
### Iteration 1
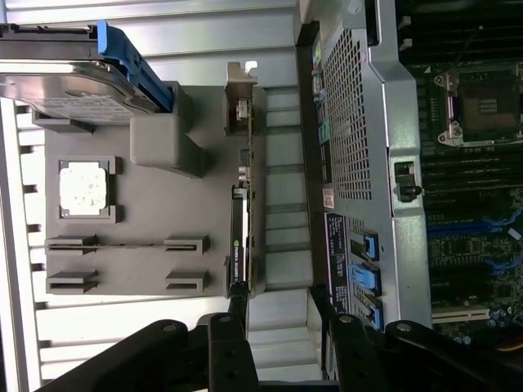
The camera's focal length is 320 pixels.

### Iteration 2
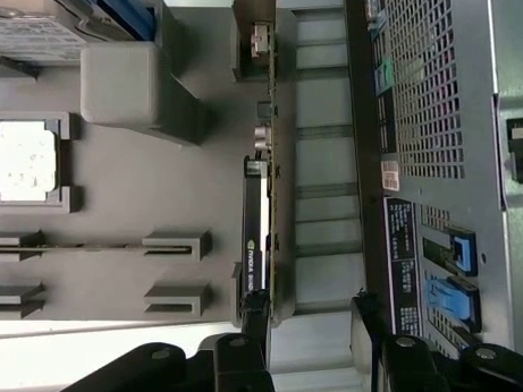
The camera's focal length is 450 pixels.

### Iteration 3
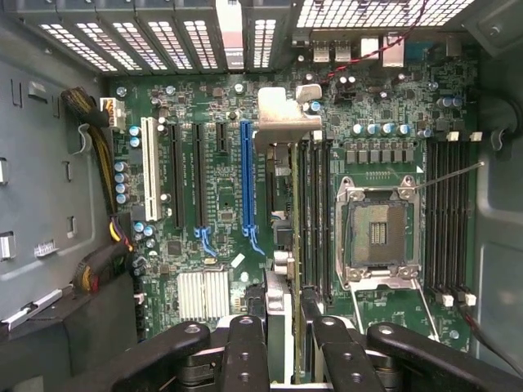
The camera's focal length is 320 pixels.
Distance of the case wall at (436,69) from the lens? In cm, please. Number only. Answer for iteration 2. 17.6
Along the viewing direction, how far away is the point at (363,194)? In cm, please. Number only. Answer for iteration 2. 28.4
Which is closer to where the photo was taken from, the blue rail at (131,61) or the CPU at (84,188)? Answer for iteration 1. blue rail
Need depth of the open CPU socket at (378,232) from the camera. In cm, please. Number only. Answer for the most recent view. 28.7
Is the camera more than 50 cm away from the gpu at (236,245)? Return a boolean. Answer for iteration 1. False
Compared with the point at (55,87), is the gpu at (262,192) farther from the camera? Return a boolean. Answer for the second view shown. False
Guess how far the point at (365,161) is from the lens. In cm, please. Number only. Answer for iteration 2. 28.2
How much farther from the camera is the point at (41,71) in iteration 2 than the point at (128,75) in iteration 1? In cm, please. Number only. 10.9
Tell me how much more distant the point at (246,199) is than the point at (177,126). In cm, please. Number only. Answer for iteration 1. 6.6
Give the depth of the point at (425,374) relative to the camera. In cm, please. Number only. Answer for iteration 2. 8.9
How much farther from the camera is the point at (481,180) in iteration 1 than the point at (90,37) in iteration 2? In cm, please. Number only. 8.6
